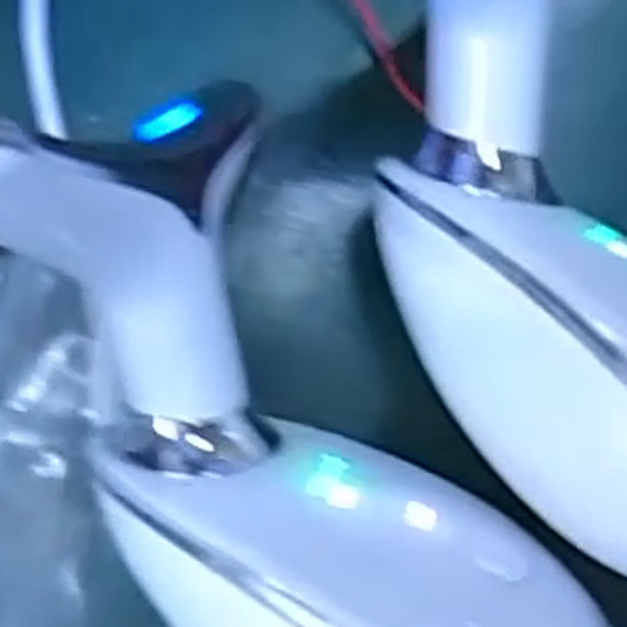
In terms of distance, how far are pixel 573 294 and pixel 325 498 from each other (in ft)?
0.14

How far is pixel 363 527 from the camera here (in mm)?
149

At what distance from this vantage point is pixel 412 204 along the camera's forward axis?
0.542 feet

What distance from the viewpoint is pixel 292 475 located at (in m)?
0.15

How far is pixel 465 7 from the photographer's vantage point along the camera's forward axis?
6.28 inches

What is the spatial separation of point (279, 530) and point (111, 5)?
11.3cm

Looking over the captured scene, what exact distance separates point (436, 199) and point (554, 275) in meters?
0.02

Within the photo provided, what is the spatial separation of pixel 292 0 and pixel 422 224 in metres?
0.07

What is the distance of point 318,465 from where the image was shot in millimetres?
159

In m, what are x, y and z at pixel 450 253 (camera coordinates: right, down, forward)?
(0.020, -0.009, 0.159)

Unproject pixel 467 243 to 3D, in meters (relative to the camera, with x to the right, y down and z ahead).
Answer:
(0.022, -0.010, 0.158)

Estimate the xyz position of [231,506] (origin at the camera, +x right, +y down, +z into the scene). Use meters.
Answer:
(-0.011, 0.026, 0.147)

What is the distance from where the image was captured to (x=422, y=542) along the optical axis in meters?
0.15

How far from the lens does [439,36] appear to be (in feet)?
0.53

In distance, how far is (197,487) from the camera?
149mm

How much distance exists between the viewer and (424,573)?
145 millimetres
